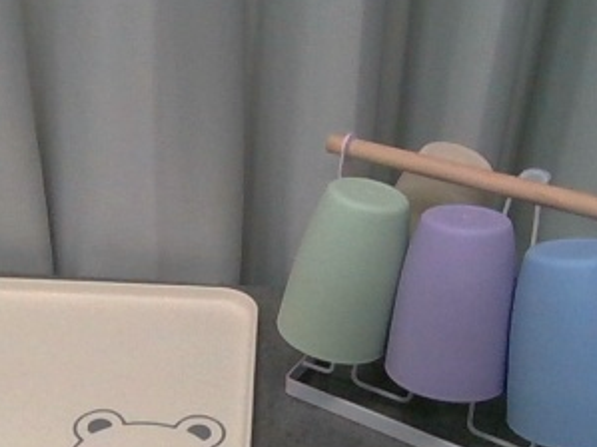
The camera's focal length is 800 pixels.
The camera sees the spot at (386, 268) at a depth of 50.5cm.
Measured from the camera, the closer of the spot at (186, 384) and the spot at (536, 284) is the spot at (536, 284).
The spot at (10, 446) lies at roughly 50.5cm from the camera.
